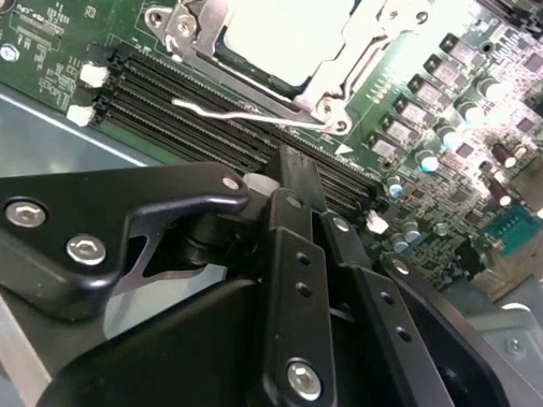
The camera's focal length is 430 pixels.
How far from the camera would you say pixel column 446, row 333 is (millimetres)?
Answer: 100 millimetres
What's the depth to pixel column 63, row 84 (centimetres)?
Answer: 19.3 centimetres
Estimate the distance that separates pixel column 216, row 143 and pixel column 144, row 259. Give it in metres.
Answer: 0.118 metres
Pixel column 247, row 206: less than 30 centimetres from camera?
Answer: yes
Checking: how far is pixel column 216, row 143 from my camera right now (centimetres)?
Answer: 20.5 centimetres
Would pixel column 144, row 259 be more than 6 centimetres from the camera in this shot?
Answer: yes
